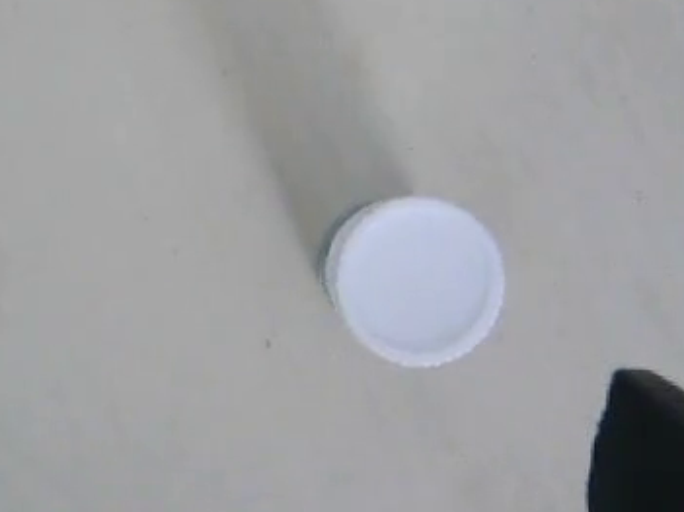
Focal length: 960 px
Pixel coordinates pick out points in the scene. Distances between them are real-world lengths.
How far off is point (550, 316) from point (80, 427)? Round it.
About 5 inches.
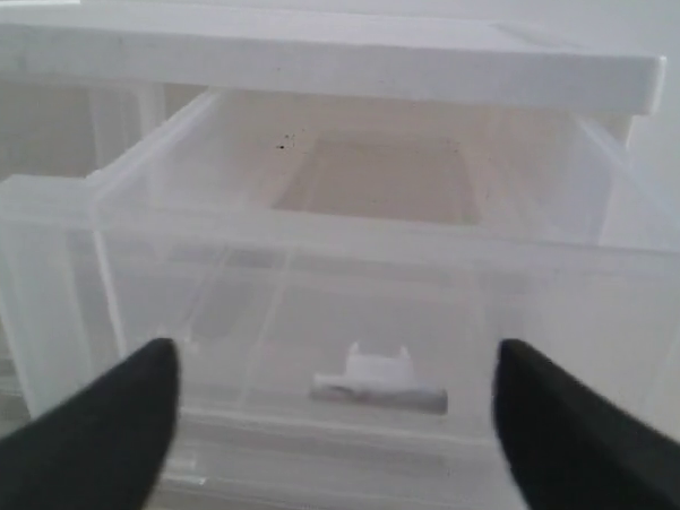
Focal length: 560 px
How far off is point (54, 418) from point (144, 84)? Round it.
About 6 inches.
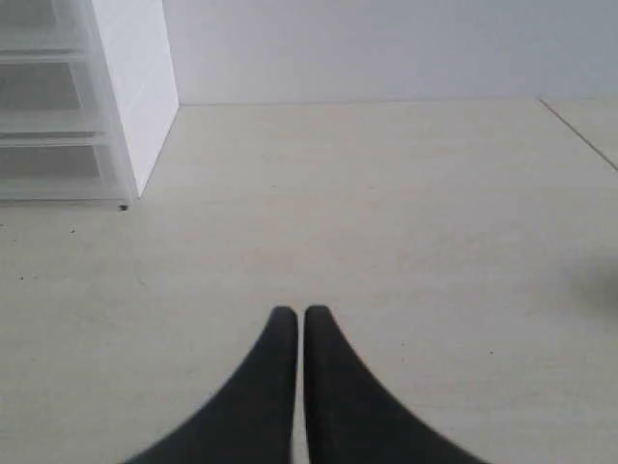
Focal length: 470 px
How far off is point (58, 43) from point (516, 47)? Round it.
About 21 inches.
